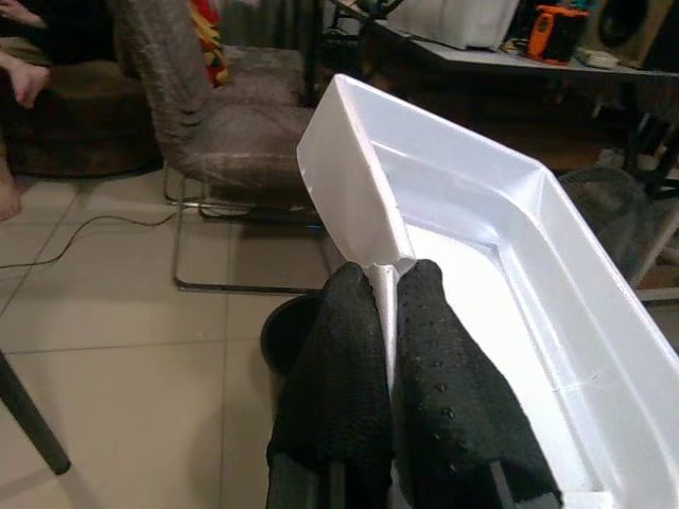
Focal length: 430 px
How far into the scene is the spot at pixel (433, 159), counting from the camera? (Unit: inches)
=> 7 in.
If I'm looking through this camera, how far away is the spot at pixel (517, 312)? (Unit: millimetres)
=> 180 mm.
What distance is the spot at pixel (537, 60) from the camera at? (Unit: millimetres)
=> 829 mm.
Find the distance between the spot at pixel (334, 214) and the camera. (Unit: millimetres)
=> 126 mm.
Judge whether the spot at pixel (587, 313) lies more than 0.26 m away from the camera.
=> Nope.
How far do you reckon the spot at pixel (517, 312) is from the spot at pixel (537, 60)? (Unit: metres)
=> 0.82 m.
